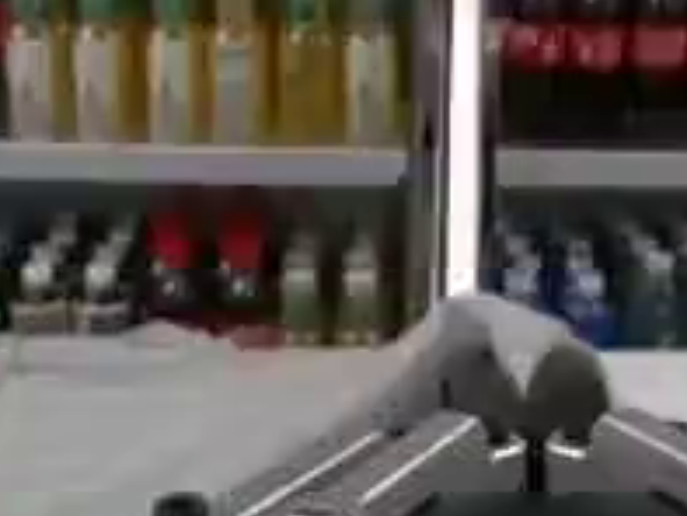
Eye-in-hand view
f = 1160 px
Input: What's the range from the camera to point <284, 196> (metres)? Format: JSON
Output: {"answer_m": 1.49}
Input: How far is point <238, 284> from where the picture was taken (metres)? Format: JSON
Output: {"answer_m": 1.32}
Input: So how far away from us is point <367, 78> in this picture (metres)? Format: JSON
Output: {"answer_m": 1.27}
Input: depth of point <409, 148>
[metres] Format: JSON
Output: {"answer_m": 1.27}
Input: At what distance from the camera does point <563, 301> appear (metres)? Format: JSON
Output: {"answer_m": 1.33}
Input: Using depth, how far is point <238, 284> from point <409, 148> (metres)? Format: JSON
Output: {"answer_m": 0.24}
